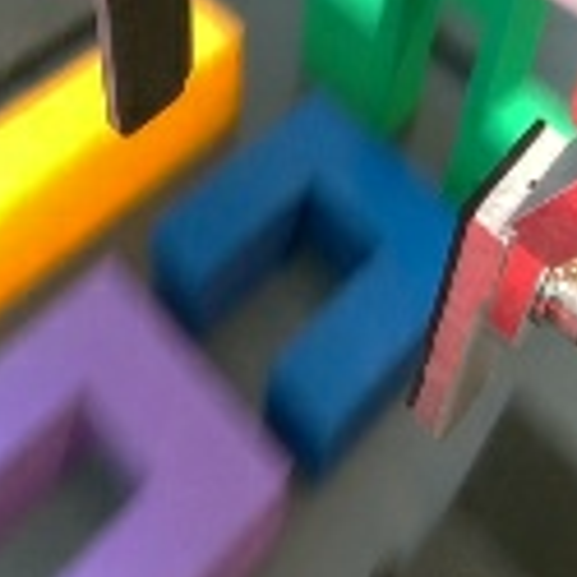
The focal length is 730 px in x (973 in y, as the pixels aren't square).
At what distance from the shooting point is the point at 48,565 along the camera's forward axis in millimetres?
249

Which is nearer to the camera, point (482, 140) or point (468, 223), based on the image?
point (468, 223)

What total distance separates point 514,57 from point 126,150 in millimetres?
167

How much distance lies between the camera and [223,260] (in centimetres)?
29.0

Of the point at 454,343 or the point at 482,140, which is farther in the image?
the point at 482,140

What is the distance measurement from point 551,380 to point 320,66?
0.553 ft

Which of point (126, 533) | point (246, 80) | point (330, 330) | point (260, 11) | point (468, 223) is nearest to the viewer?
point (468, 223)

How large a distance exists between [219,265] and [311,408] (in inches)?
2.42

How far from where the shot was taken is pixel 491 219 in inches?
4.34

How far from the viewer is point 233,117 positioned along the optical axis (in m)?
0.372

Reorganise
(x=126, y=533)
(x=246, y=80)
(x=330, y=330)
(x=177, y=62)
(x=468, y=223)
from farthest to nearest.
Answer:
(x=246, y=80) → (x=330, y=330) → (x=126, y=533) → (x=177, y=62) → (x=468, y=223)

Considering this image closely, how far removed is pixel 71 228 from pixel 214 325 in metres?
0.073

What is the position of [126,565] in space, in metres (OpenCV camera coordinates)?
(-0.051, 0.066, 0.221)

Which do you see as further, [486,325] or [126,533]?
[126,533]

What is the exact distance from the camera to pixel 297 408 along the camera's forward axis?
261mm

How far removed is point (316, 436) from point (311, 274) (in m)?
0.083

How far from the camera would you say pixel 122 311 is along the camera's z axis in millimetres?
271

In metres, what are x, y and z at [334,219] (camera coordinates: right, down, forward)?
(0.019, -0.022, 0.312)

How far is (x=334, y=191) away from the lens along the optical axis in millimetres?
311

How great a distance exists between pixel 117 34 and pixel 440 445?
0.186 meters

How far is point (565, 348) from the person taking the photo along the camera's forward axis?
0.319 m

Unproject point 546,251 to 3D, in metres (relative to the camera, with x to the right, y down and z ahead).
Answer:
(0.038, -0.004, 0.109)

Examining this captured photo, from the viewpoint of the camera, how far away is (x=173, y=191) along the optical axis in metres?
0.348
